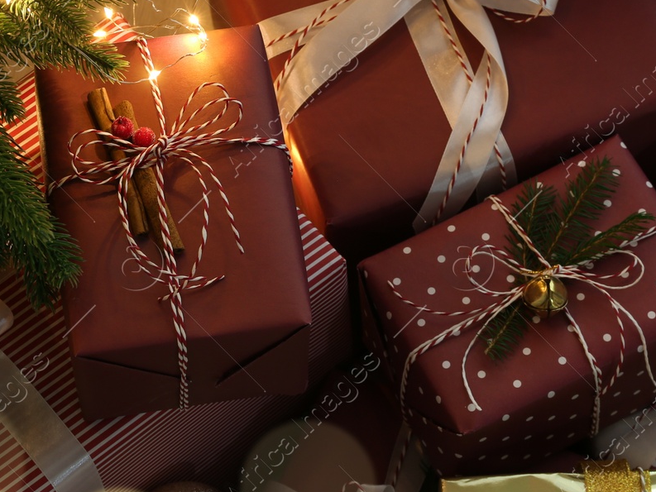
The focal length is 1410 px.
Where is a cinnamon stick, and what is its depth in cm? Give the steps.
Pixel: (149, 187)
Opposite edges: (120, 104), (174, 251)
Span in pixels = √((174 - 120)² + (251 - 104)²) = 157 px
Real span ≈ 8.0 cm
Depth = focal length × real span / span in pixels = 1410 × 8.0 / 157 = 71.8 cm
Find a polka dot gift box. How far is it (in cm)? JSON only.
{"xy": [554, 352], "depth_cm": 72.8}
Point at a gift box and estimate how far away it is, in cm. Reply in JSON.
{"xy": [417, 18], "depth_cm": 81.5}
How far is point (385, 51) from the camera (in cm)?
81.2
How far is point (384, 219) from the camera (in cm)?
79.3
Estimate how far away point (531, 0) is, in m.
0.790
